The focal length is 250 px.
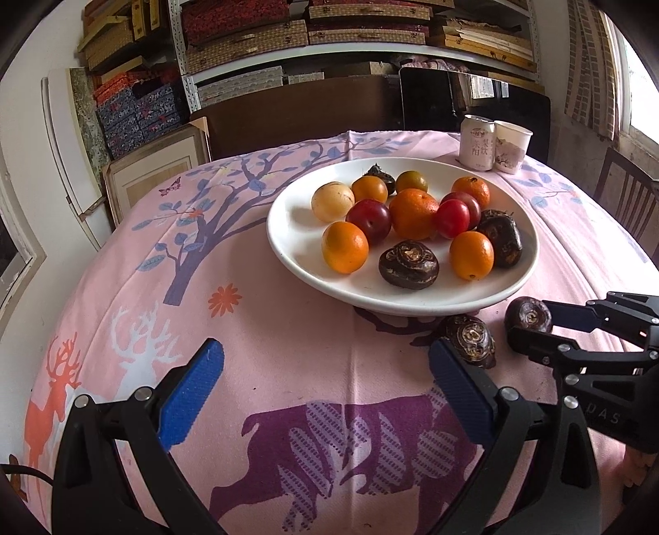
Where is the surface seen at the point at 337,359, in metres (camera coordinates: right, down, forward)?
(0.007, 0.056, 0.154)

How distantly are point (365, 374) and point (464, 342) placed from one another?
0.204 feet

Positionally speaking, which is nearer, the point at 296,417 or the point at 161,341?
the point at 296,417

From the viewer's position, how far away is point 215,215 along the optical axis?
0.315 meters

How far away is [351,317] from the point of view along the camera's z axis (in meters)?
0.175

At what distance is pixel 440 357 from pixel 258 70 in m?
1.220

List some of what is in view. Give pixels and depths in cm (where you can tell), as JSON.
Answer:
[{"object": "white plate", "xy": [288, 230], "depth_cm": 22.2}, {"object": "wooden chair", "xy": [625, 193]}, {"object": "chestnut", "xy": [528, 315], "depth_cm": 13.0}]

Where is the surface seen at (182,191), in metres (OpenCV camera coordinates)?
(-0.276, -0.152, 0.415)

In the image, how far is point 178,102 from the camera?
2.825 ft

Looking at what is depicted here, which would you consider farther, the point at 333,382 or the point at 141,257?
the point at 141,257

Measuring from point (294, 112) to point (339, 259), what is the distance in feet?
3.329

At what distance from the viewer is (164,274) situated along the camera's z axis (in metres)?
0.235

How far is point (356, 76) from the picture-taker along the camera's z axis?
843mm

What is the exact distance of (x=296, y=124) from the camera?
956mm

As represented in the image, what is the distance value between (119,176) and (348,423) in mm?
1410

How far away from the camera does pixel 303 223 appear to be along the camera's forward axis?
244 millimetres

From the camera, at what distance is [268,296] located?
0.198 meters

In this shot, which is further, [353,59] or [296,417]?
[353,59]
